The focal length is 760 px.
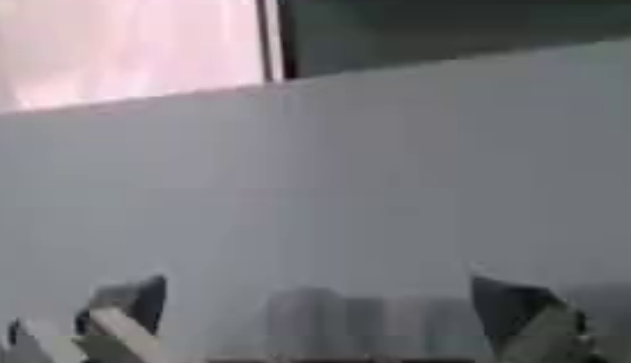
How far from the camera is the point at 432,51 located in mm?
1342

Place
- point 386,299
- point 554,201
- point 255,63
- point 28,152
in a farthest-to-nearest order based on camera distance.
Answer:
point 255,63 → point 28,152 → point 554,201 → point 386,299

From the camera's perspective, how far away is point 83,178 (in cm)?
33.0

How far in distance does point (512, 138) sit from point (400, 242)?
0.09 metres

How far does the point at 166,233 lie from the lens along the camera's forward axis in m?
0.29

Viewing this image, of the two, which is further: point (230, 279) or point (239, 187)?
point (239, 187)

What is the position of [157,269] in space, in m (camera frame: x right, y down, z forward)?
(-0.058, 0.032, 0.277)

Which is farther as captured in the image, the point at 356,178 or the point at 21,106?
the point at 21,106

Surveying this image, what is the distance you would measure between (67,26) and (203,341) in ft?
4.46

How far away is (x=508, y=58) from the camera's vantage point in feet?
1.30

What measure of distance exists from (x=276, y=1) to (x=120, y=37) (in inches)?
30.28

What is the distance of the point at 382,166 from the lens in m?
0.32

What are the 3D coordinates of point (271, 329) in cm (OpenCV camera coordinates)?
(-1.4, 4.6, 24.6)

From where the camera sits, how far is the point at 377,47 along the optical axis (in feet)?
4.36

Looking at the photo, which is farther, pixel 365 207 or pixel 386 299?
pixel 365 207

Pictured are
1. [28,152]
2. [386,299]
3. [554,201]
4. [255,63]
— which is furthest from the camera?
[255,63]

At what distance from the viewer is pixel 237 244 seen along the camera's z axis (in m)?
0.28

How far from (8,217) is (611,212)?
0.24m

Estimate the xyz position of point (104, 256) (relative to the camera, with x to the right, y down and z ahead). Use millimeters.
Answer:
(-80, 28, 285)

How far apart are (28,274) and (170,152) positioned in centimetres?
8.9

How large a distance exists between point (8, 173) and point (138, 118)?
68 millimetres

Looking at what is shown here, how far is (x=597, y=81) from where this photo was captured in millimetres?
371

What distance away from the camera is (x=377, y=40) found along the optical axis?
4.341 feet
